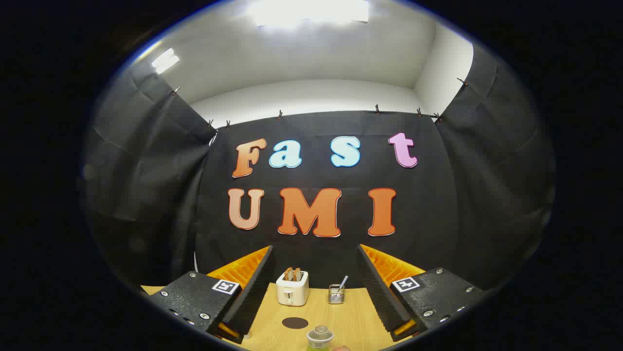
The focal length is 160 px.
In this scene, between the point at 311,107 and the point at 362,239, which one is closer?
the point at 362,239

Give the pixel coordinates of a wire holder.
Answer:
[336, 294]

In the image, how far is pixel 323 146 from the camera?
98.4 centimetres

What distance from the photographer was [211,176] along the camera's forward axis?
108.3 centimetres

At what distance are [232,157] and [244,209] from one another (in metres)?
0.502

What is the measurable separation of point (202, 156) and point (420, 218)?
1.698m

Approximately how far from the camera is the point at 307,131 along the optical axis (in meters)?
1.068

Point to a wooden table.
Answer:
[360,317]

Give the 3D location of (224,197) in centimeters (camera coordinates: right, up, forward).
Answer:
(-63.4, -12.8, 98.6)

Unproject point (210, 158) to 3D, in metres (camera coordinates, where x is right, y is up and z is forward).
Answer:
(-0.917, 0.231, 1.170)

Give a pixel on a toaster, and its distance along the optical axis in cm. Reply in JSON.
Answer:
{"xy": [292, 288], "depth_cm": 48.3}

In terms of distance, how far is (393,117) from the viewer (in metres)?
0.996

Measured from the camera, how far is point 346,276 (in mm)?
665

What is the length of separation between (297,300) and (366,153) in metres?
0.932

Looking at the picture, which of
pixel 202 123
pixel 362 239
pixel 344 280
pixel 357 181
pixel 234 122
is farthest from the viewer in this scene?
pixel 234 122

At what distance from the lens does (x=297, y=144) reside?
1.031m

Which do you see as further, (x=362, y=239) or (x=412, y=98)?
(x=412, y=98)

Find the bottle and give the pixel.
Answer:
(320, 337)

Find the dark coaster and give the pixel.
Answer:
(295,322)

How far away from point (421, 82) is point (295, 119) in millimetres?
2068

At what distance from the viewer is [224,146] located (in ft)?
3.922

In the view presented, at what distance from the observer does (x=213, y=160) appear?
1150 mm
